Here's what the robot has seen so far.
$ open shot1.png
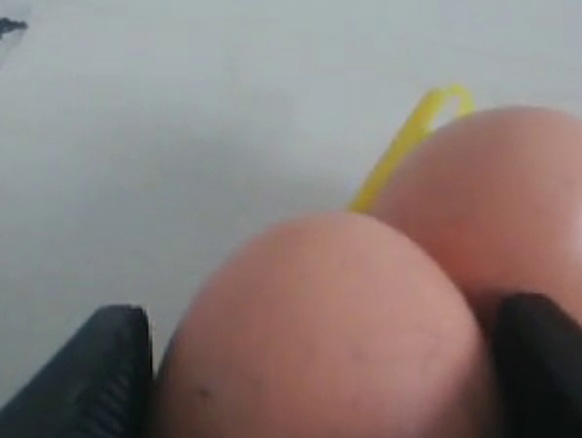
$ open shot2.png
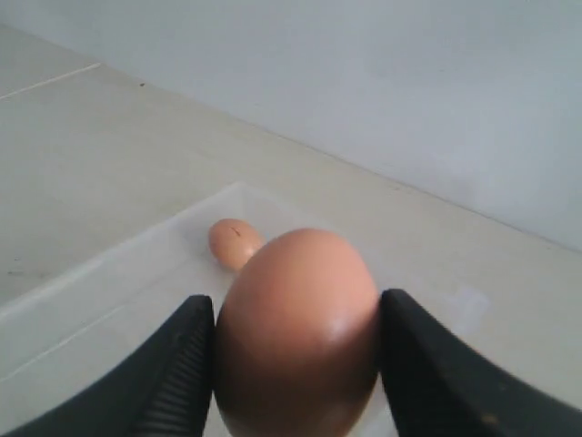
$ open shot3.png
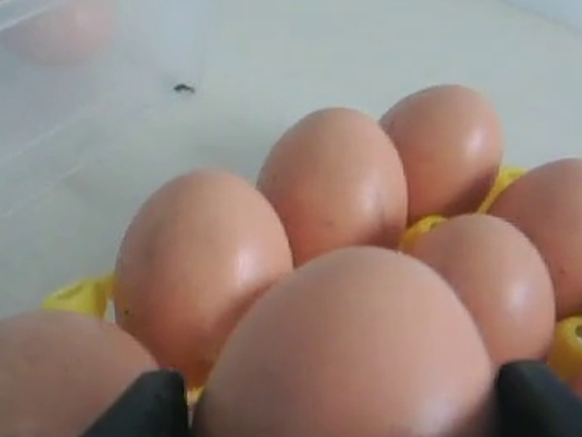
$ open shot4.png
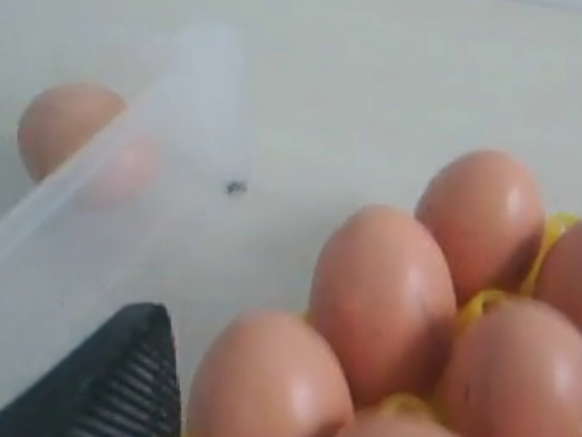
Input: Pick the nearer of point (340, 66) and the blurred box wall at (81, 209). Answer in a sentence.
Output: Between point (340, 66) and the blurred box wall at (81, 209), the lens is nearest to the blurred box wall at (81, 209).
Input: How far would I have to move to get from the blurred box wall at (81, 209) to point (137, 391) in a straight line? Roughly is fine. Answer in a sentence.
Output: The distance separating the blurred box wall at (81, 209) and point (137, 391) is roughly 18 cm.
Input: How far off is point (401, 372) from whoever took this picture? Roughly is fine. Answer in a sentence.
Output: Point (401, 372) is at a depth of 23 cm.
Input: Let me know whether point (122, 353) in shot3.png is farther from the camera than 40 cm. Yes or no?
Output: no
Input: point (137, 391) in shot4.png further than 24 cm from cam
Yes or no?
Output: no
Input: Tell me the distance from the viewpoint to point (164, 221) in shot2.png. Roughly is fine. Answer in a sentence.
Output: The range from the camera to point (164, 221) in shot2.png is 48 cm.
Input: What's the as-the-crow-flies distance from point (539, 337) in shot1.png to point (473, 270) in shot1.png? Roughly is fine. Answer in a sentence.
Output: The Euclidean distance from point (539, 337) in shot1.png to point (473, 270) in shot1.png measures 2 cm.
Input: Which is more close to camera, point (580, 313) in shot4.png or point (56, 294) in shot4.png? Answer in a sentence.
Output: Of point (580, 313) in shot4.png and point (56, 294) in shot4.png, the shallower in depth is point (580, 313) in shot4.png.
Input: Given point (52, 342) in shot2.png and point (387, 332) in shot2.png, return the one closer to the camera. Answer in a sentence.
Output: Measured from the camera, the closer of point (52, 342) in shot2.png and point (387, 332) in shot2.png is point (387, 332) in shot2.png.
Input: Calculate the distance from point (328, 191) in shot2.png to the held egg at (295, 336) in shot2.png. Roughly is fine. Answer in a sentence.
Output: Point (328, 191) in shot2.png and the held egg at (295, 336) in shot2.png are 44 cm apart.
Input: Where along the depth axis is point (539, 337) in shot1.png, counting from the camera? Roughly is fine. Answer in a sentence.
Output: The scene depth at point (539, 337) in shot1.png is 10 cm.
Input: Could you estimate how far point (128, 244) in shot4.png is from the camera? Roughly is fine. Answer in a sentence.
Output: Point (128, 244) in shot4.png lies at roughly 31 cm from the camera.
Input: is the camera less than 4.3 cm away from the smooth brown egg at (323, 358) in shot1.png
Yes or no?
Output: no
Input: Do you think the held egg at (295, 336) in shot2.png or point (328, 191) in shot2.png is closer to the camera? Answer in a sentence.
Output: Looking at the held egg at (295, 336) in shot2.png and point (328, 191) in shot2.png, what sits nearer the lens is the held egg at (295, 336) in shot2.png.
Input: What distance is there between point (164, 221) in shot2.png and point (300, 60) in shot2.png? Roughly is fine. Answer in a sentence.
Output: The distance from point (164, 221) in shot2.png to point (300, 60) in shot2.png is 25 cm.
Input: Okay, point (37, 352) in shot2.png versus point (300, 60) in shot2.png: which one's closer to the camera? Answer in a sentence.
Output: Out of point (37, 352) in shot2.png and point (300, 60) in shot2.png, closest to the camera is point (37, 352) in shot2.png.
